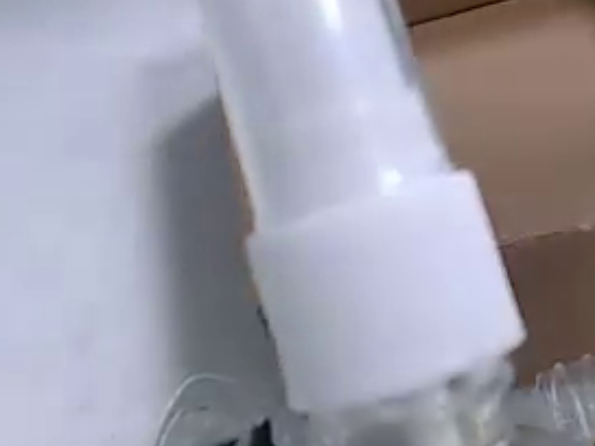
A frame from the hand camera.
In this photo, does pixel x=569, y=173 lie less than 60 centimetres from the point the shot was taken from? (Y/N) Y
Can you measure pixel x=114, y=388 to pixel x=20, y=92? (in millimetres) Around 165 millimetres.
